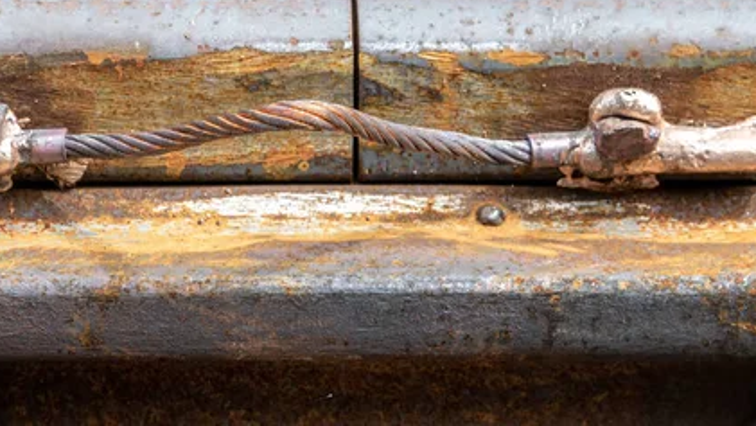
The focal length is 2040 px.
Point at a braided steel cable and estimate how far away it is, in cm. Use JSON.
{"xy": [302, 123], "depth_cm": 39.5}
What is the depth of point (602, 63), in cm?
41.4
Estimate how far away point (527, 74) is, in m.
0.41
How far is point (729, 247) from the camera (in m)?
0.41
